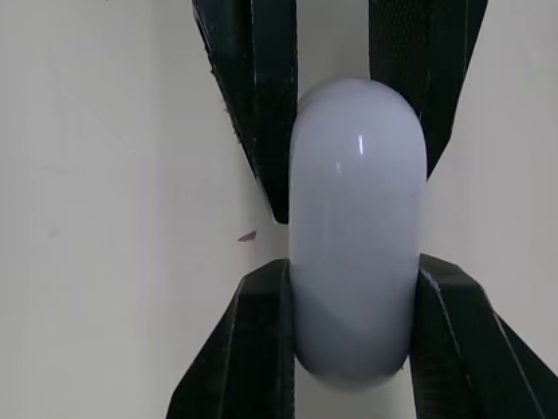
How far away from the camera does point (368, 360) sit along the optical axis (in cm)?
8.0

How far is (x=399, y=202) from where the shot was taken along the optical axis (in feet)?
0.252

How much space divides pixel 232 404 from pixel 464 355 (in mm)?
30

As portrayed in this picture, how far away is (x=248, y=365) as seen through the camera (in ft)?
0.219

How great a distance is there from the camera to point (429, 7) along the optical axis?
0.291 ft

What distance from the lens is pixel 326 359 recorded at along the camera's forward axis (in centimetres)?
8.1

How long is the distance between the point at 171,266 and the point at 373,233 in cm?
11.0

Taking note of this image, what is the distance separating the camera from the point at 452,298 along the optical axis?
72mm

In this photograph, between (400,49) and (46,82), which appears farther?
(46,82)

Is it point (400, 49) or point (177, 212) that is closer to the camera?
point (400, 49)

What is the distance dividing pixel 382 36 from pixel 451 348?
68 millimetres

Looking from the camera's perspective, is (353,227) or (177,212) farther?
(177,212)

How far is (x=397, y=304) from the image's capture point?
80 millimetres

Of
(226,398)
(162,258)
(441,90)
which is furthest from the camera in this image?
(162,258)

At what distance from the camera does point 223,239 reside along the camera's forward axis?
6.99 inches

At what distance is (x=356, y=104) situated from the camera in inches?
3.07

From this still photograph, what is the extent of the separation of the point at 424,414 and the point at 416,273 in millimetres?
21

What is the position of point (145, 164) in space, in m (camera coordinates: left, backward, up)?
(0.044, -0.176, 0.015)

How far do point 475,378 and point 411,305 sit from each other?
20 millimetres

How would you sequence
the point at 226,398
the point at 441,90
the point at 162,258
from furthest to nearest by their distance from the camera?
the point at 162,258 → the point at 441,90 → the point at 226,398

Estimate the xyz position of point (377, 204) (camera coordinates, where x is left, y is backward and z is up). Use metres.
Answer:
(-0.014, -0.076, 0.001)

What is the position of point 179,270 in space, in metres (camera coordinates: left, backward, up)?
(0.033, -0.174, -0.020)
